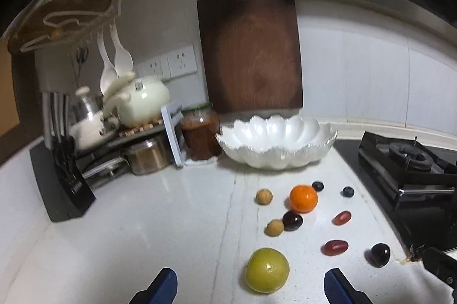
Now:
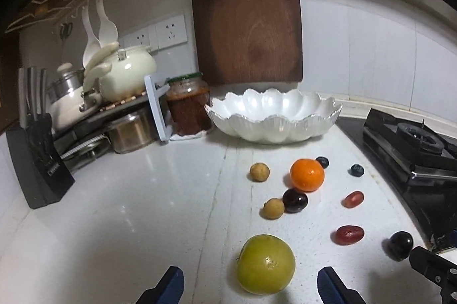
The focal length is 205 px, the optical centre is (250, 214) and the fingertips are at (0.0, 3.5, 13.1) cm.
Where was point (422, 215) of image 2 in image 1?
[404, 228]
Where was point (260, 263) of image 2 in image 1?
[262, 269]
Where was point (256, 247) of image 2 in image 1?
[260, 257]
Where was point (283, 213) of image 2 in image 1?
[282, 231]
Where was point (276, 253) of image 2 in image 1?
[274, 261]
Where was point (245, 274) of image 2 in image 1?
[252, 278]
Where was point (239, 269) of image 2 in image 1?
[247, 274]
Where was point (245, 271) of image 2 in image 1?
[252, 275]
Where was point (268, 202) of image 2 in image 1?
[271, 223]
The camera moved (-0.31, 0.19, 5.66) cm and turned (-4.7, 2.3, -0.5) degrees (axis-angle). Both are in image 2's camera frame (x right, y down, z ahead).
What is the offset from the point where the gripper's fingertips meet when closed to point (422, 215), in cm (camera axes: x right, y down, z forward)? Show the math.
Same point in image 1: (404, 228)
Lens distortion: too large to triangulate
Estimated depth ≈ 19.9 cm
Right of the camera ≈ 22.7 cm
Down from the camera ≈ 0.1 cm
From the fingertips = (right, down, depth) - fingertips = (22.7, 0.1, 19.9) - (0.0, 3.5, 13.1) = (22.7, -3.4, 6.8) cm
Between the fingers? no
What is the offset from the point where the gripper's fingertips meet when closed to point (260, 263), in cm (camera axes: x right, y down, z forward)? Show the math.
Same point in image 1: (262, 269)
Lens distortion: too large to triangulate
Estimated depth ≈ 13.9 cm
Right of the camera = (x - centre x) · depth / focal length = (260 - 250) · 13.9 / 205 = 0.7 cm
Down from the camera = (y - centre y) · depth / focal length = (263 - 214) · 13.9 / 205 = 3.3 cm
From the fingertips = (right, down, depth) - fingertips = (0.7, 3.3, 13.9) - (0.0, 3.5, 13.1) = (0.7, -0.2, 0.8) cm
Between the fingers? maybe
